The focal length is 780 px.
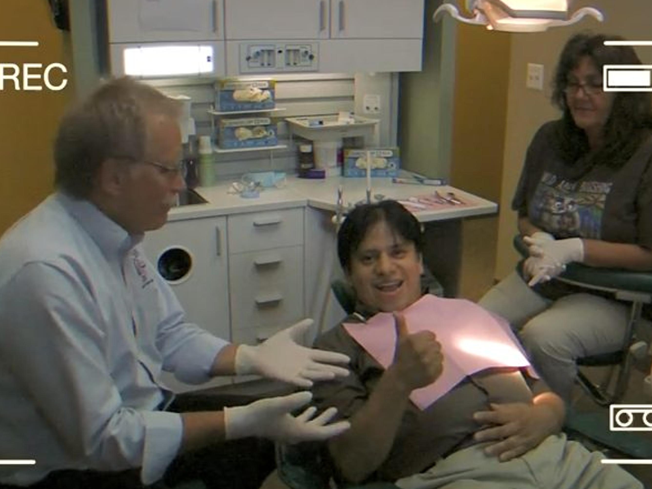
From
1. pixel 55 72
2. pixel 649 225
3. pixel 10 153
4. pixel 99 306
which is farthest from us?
pixel 10 153

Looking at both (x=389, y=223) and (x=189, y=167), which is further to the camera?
(x=189, y=167)

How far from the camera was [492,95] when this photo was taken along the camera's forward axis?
458cm

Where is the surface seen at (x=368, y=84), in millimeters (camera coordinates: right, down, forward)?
(156, -585, 2868)

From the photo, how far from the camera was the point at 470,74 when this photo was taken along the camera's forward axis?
452 cm

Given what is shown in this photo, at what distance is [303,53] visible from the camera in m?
2.52

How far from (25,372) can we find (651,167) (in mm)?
1472

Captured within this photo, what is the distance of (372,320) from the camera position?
1.53 meters

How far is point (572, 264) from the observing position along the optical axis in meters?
1.91

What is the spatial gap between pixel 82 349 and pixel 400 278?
0.65 metres

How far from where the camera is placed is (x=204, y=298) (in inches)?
95.8

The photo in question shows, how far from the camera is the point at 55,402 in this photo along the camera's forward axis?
1.15 m

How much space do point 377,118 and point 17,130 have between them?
59.0 inches

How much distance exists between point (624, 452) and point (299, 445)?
1.90 feet

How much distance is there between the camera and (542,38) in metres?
2.98

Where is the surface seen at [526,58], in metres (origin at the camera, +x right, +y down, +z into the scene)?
(0.79, -0.73, 3.09)

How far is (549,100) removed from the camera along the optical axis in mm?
2716

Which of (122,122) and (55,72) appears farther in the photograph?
(55,72)

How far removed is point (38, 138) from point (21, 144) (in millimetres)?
86

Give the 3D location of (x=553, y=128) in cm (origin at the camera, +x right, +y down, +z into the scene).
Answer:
(62, -31, 213)

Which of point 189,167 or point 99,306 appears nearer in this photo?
point 99,306

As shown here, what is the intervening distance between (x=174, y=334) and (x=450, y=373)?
0.54m

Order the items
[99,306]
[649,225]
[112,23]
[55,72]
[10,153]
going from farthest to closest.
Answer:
1. [10,153]
2. [55,72]
3. [112,23]
4. [649,225]
5. [99,306]
